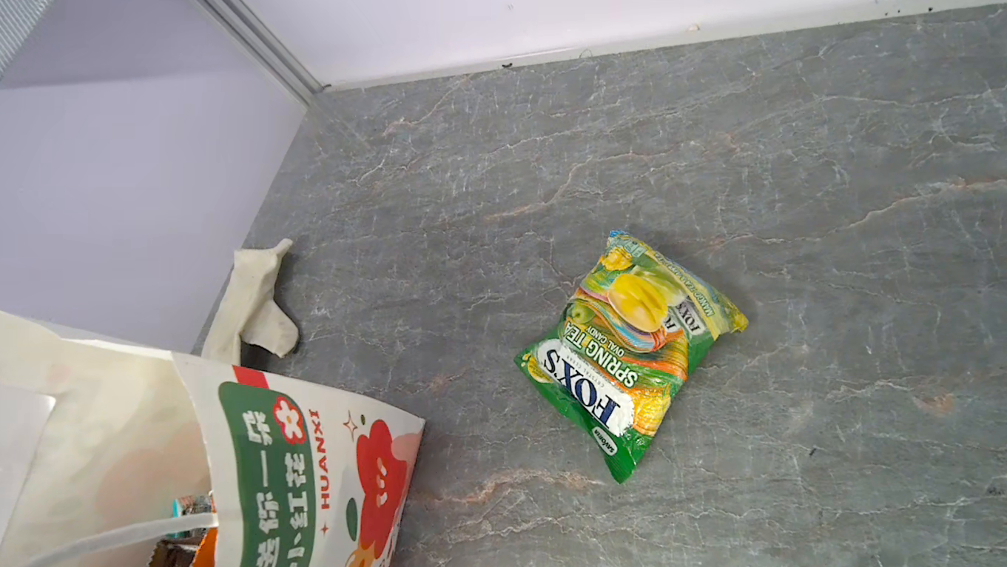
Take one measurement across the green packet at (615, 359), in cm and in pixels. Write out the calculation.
True span ≈ 13.3 cm
Endpoints: (570, 418), (686, 269)
Span in pixels = √((686 − 570)² + (418 − 269)²) = 189 px
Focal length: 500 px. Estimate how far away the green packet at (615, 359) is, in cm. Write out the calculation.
Distance from the camera = focal length × true span / span in pixels = 500 × 13.3 / 189 = 35.2 cm
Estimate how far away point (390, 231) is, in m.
0.577
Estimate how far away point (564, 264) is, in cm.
46.0
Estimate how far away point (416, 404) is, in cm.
47.3
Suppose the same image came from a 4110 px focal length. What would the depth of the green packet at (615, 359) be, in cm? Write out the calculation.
Distance from the camera = focal length × true span / span in pixels = 4110 × 13.3 / 189 = 289.2 cm
